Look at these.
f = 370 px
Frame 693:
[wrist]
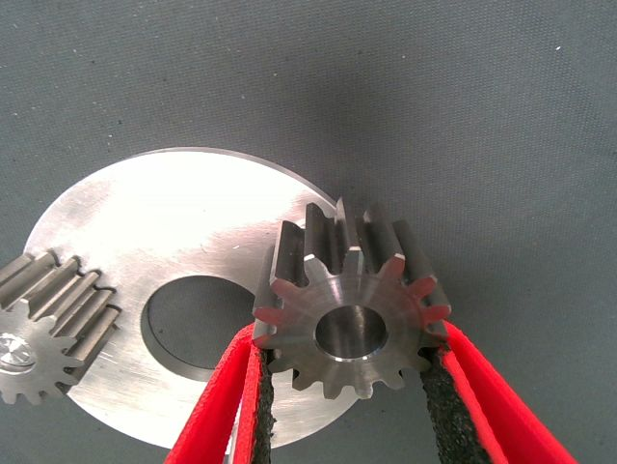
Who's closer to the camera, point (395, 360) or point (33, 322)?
point (395, 360)

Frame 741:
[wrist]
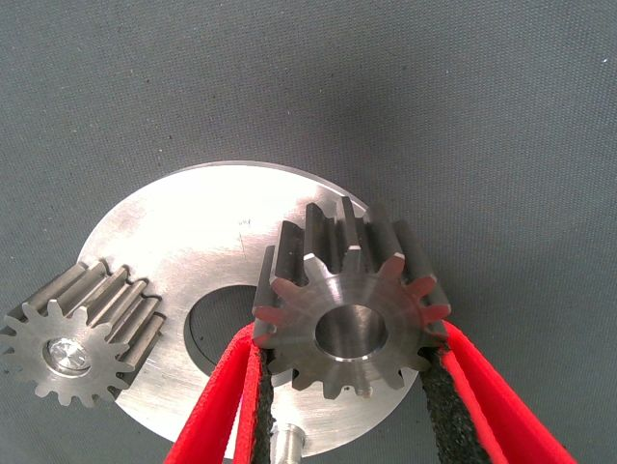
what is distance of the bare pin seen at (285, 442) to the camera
0.155 m

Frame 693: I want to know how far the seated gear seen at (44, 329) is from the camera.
0.105 m

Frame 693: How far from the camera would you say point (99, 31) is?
0.106 m

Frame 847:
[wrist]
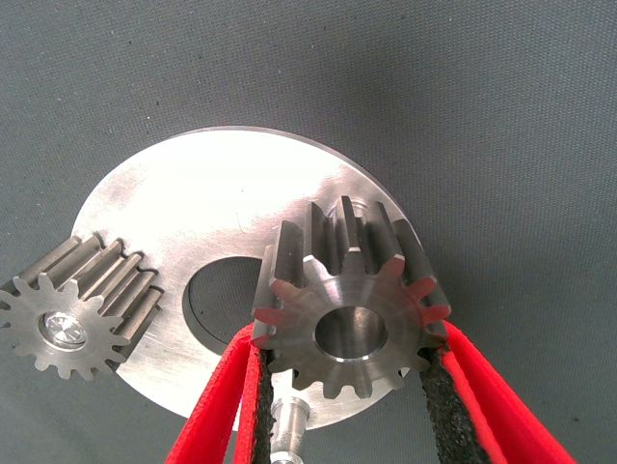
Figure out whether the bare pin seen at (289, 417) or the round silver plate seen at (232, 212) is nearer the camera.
the round silver plate

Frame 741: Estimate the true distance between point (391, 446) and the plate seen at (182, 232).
0.139 m

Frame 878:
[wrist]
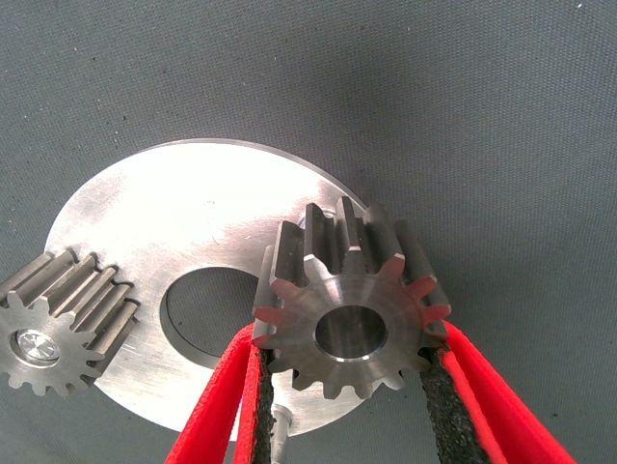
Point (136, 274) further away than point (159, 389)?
no

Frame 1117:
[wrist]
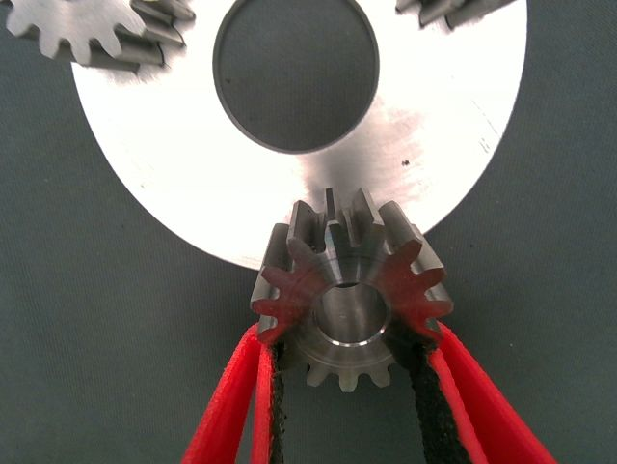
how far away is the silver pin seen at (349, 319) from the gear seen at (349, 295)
0.006 m

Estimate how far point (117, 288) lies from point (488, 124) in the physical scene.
0.147 m

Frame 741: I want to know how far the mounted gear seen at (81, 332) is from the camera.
0.110 m

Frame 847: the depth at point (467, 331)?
0.149 m

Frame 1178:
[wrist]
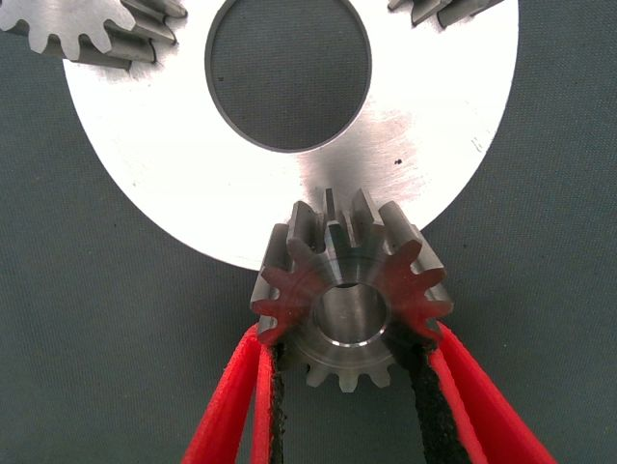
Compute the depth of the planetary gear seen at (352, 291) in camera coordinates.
0.084 m

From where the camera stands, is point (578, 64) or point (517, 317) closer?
point (578, 64)

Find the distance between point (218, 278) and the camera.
0.144 m

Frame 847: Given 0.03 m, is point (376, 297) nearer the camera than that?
no

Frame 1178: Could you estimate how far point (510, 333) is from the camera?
0.152 m

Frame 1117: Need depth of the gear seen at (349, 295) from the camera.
0.086 m

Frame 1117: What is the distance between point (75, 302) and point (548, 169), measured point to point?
0.186 m

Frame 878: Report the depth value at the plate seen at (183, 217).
0.122 m

